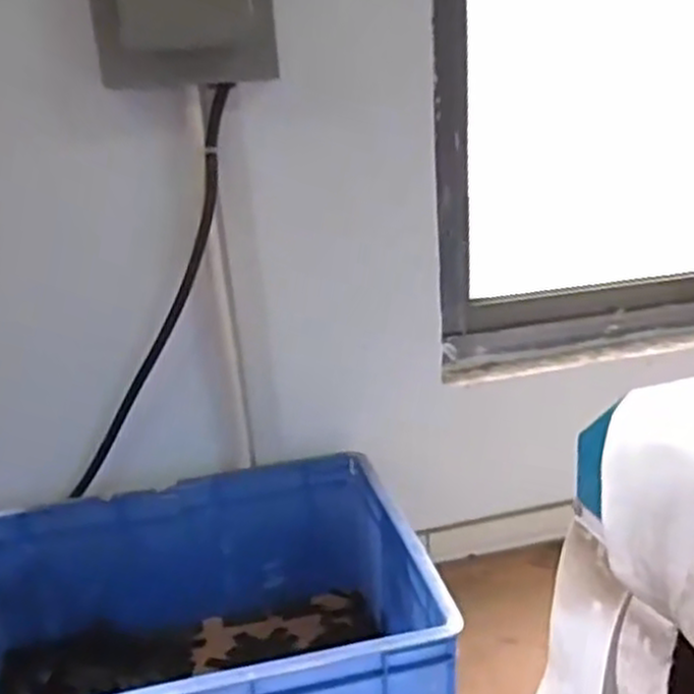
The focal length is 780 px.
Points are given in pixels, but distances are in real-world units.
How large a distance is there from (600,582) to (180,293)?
2.080 ft

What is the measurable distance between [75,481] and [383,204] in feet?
1.777

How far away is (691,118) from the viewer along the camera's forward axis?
1.343 meters

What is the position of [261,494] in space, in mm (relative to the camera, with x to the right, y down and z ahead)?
(-117, 202, 1064)

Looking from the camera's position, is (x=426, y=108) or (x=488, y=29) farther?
(x=488, y=29)

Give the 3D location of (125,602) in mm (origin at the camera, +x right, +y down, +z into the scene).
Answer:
(-306, 354, 1065)

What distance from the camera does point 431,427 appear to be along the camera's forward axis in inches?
45.47

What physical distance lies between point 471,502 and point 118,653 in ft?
1.825

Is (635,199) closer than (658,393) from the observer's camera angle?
No

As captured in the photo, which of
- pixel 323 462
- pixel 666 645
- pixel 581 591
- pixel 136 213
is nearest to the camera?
pixel 666 645

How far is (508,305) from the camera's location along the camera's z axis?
121.3cm

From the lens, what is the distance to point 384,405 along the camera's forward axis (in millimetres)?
1139

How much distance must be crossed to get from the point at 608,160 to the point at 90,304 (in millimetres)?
919

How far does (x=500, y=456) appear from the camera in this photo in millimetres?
1176

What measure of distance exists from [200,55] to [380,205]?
29.9 cm

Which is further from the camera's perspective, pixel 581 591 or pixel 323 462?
pixel 323 462

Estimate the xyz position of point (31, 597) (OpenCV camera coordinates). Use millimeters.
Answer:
(-408, 324, 1000)

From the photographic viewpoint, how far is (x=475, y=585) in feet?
3.665

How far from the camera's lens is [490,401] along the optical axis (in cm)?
116.0

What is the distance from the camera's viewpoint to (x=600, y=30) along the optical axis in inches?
52.92

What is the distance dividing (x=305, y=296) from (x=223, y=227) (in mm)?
148

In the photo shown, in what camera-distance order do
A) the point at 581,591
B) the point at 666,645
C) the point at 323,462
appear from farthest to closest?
the point at 323,462, the point at 581,591, the point at 666,645

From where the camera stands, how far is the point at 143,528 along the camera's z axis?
1.040 meters
